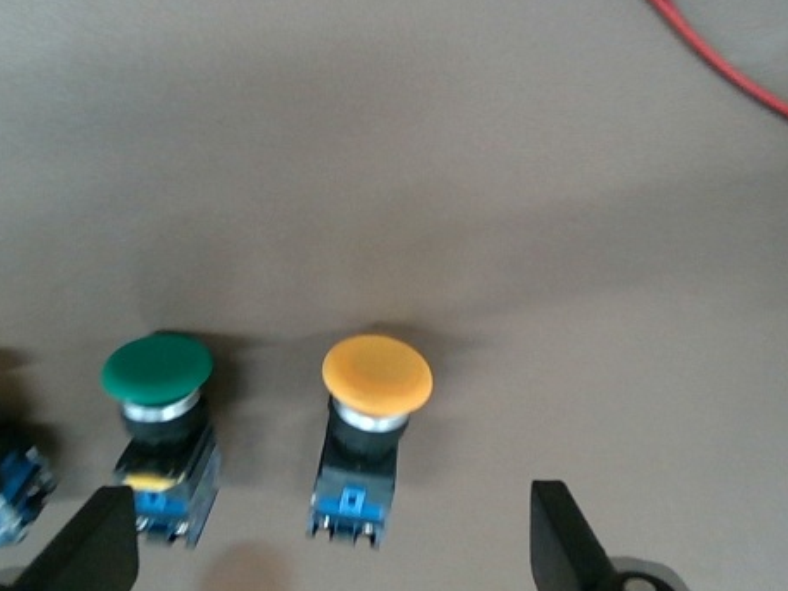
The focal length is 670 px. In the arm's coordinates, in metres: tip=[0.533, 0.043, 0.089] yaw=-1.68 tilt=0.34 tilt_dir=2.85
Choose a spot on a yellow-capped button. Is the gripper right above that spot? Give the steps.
Yellow-capped button: at (376, 374)
Where the gripper would land: (367, 307)
Gap right in the picture ≈ 0.005 m
Gap up in the picture ≈ -0.010 m
Picture right, in the arm's axes = (cos(yaw), sin(yaw)) = (cos(-1.68), sin(-1.68)) = (-0.109, -0.994)
Picture up, in the arm's axes = (-sin(yaw), cos(yaw)) = (0.994, -0.109)
Move = gap right × picture right + gap up × picture up = 0.005 × (-0.109, -0.994) + (-0.010) × (0.994, -0.109) = (-0.010, -0.004) m
Goal = tip + move = (0.533, 0.043) + (-0.010, -0.004) = (0.523, 0.039) m
Distance to move = √((-0.010)² + (-0.004)²) = 0.011 m
Lined up (within 0.02 m)? 0.011 < 0.02, so yes
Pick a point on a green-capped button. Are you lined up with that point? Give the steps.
Green-capped button: at (161, 367)
Where the gripper would land: (367, 307)
Gap right in the picture ≈ -0.073 m
Gap up in the picture ≈ -0.014 m
Picture right, in the arm's axes = (cos(yaw), sin(yaw)) = (cos(-1.68), sin(-1.68)) = (-0.109, -0.994)
Picture up, in the arm's axes = (-sin(yaw), cos(yaw)) = (0.994, -0.109)
Move = gap right × picture right + gap up × picture up = -0.073 × (-0.109, -0.994) + (-0.014) × (0.994, -0.109) = (-0.006, 0.074) m
Goal = tip + move = (0.533, 0.043) + (-0.006, 0.074) = (0.527, 0.117) m
Distance to move = √((-0.006)² + 0.074²) = 0.074 m
Lined up (within 0.02 m)? 0.074 ≥ 0.02, so no
